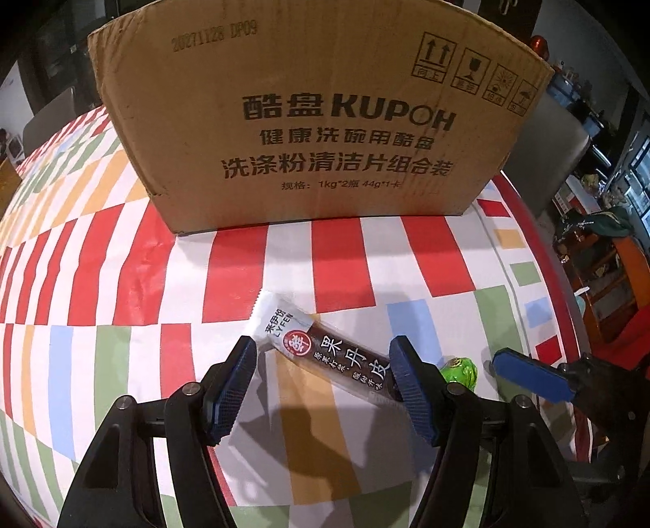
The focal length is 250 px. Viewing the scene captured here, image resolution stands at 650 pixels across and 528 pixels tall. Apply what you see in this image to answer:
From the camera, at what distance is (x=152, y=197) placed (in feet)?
0.385

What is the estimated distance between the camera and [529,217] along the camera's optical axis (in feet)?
0.668

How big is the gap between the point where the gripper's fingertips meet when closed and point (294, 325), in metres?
0.019

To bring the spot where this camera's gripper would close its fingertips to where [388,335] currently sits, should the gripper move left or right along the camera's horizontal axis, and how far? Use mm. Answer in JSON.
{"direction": "right", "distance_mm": 39}

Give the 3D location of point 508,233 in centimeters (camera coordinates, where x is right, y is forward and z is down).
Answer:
(17.9, 18.8, -4.1)

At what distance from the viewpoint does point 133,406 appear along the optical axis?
0.060m

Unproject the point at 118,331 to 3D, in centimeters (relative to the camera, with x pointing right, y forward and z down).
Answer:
(-13.7, 12.4, 3.7)

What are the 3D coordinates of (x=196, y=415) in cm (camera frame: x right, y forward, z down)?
(-4.1, 6.5, 4.5)

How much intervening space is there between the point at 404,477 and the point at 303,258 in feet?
0.490

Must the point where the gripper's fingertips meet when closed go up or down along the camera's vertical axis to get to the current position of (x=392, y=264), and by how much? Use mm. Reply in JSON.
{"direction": "up", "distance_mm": 43}

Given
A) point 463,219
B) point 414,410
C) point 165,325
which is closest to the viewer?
point 414,410

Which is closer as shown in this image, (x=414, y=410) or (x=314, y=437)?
(x=414, y=410)

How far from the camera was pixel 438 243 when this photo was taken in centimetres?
17.4

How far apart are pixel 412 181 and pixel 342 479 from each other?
0.180 m

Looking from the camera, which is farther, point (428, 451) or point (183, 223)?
point (183, 223)

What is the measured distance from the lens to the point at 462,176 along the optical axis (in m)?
0.140

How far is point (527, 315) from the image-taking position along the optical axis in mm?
152

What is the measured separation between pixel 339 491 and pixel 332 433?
37mm

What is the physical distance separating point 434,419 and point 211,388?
76 mm

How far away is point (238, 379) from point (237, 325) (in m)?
0.050

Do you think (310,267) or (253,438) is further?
(310,267)

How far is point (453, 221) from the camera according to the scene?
18.5 cm

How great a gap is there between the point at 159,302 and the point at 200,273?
0.035 m

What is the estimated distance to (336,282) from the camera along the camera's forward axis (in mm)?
153

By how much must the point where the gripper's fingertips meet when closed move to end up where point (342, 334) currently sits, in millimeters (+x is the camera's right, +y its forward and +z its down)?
(12, 8, -2)

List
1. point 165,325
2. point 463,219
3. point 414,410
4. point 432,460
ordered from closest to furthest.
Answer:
point 414,410 → point 432,460 → point 165,325 → point 463,219

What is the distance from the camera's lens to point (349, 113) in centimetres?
9.5
